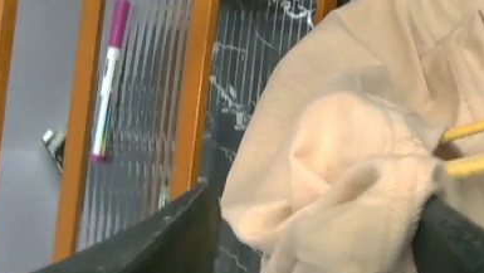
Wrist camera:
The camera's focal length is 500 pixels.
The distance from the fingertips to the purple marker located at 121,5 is 34.1 cm.
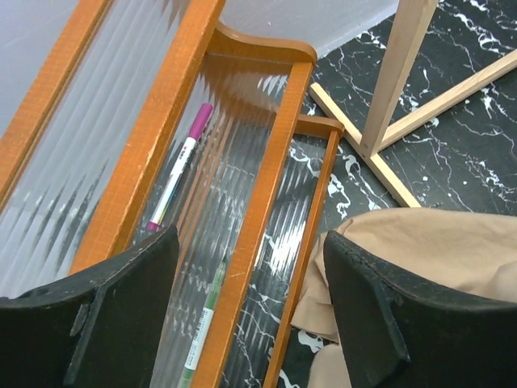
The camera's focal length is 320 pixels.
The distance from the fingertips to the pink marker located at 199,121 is 21.2 cm.
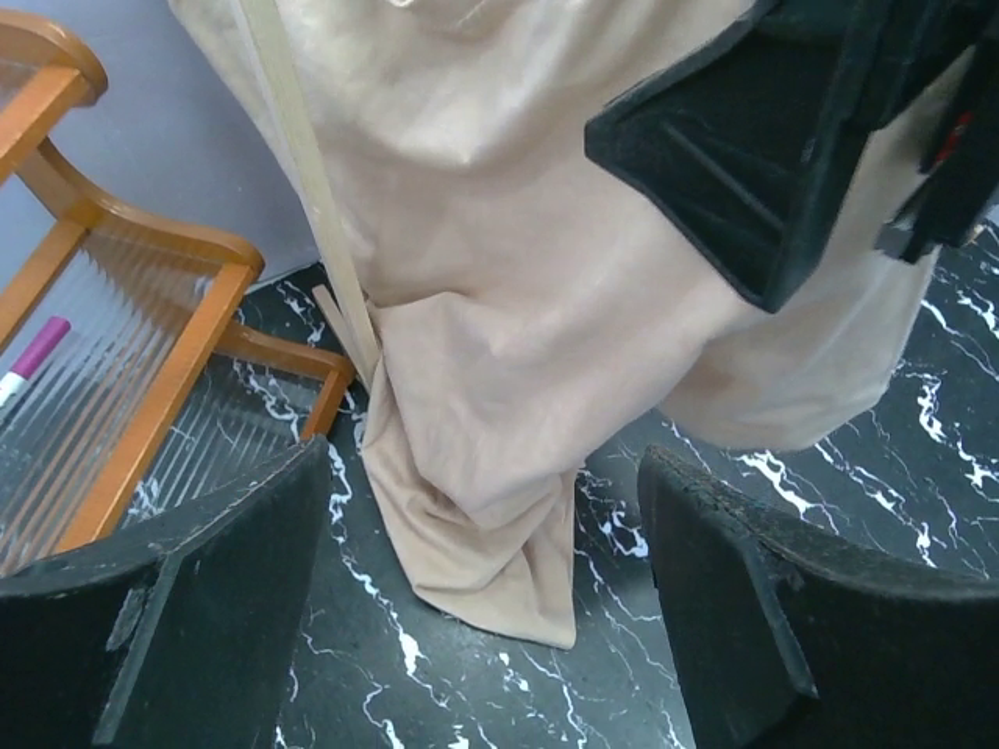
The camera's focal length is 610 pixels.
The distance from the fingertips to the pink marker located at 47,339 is 34.9 cm.
